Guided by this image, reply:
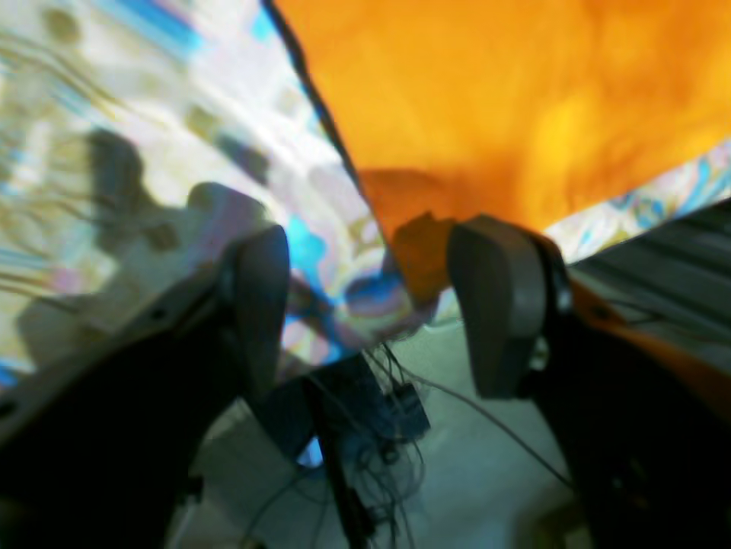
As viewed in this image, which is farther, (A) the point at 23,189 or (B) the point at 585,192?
(B) the point at 585,192

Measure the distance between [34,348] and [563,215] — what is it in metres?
0.174

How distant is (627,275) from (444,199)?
19.2 cm

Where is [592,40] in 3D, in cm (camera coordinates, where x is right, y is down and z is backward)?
(7.4, -7.6, -13.0)

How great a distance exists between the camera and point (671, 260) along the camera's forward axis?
0.232 m

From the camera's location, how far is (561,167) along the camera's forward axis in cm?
14.4

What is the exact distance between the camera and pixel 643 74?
14.0cm

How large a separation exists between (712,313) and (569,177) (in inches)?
5.92

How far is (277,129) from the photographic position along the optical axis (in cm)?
11.4

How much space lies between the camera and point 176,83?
10.4 cm

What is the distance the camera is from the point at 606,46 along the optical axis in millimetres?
132

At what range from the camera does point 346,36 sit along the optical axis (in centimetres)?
11.0

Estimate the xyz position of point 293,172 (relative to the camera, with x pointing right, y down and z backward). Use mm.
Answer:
(-20, -29, -119)

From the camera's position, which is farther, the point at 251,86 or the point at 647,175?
the point at 647,175

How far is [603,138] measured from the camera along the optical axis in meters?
0.145

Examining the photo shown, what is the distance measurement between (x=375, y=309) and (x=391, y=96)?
0.069 m

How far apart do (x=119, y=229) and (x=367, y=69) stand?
0.258ft

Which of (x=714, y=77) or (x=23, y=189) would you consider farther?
(x=714, y=77)

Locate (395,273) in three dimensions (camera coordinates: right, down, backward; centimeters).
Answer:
(1.0, 0.0, -14.1)

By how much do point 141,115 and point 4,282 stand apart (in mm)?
55

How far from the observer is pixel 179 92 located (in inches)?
4.11
